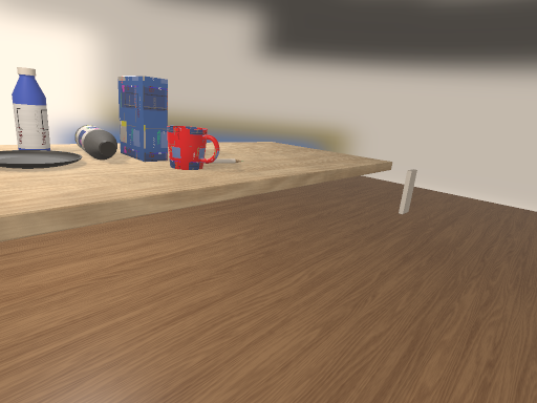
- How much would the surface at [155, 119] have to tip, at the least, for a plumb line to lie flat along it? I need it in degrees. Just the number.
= 0
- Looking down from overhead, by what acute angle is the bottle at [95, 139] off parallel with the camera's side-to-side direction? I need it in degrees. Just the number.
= 52
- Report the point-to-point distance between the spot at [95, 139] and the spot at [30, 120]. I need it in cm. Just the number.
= 13.2
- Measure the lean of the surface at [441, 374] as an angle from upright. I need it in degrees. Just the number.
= 90
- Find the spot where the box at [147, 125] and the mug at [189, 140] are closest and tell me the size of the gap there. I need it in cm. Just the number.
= 4.1
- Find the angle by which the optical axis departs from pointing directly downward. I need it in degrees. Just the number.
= 75
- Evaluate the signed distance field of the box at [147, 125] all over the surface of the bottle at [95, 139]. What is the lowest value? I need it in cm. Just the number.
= 2.8
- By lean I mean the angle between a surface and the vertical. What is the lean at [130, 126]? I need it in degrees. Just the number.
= 0
